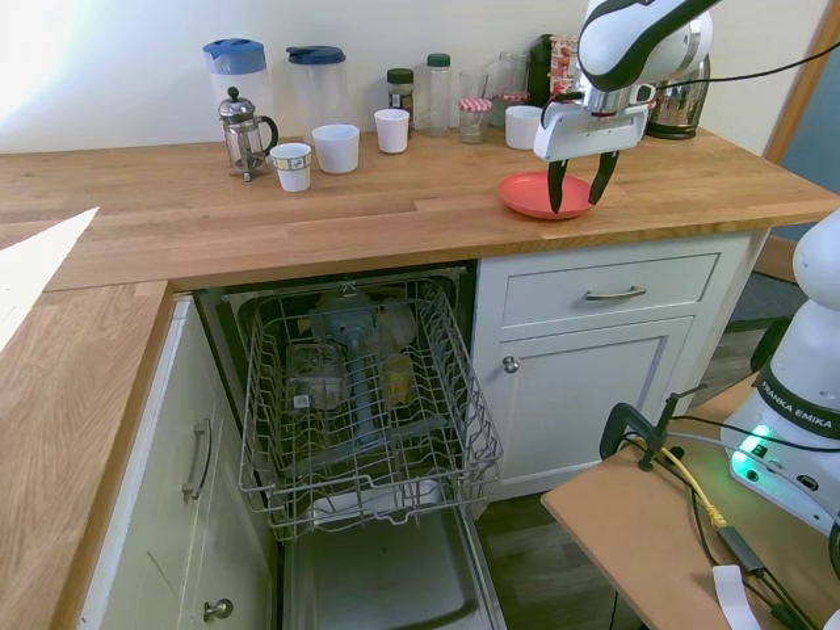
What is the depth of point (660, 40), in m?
0.566
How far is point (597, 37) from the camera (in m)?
0.599
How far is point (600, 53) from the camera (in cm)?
60.2
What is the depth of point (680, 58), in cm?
62.5
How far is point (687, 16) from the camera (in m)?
0.531
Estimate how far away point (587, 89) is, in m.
0.739
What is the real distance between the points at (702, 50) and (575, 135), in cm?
19.1
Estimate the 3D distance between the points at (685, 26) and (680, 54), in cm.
2.9
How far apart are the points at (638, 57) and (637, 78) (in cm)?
3.9
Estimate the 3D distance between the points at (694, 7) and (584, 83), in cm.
22.3
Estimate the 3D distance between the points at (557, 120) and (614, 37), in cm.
16.6
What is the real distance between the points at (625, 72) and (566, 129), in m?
0.166
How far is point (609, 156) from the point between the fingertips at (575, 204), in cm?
9.3
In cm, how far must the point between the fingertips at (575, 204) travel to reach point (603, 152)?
9.3
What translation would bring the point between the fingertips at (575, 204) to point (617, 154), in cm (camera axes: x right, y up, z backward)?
5.7, 7.4, 4.2
